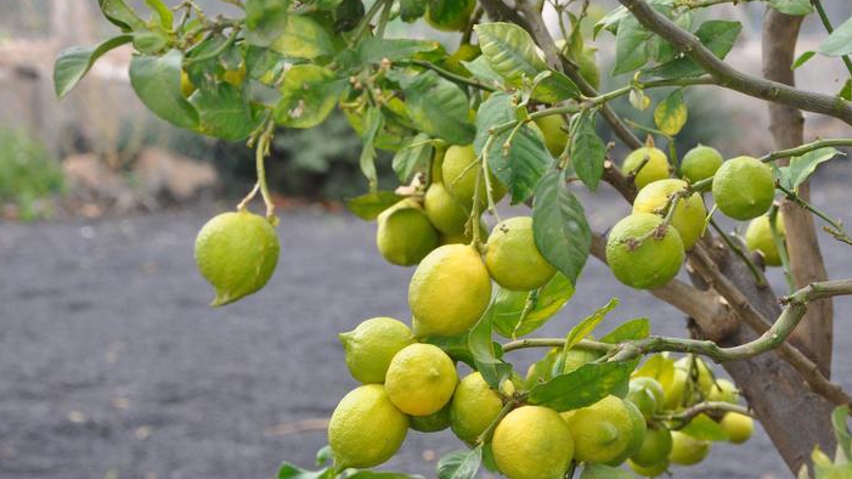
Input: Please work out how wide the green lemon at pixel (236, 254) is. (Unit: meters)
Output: 0.07
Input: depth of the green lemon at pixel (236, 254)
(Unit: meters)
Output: 1.88
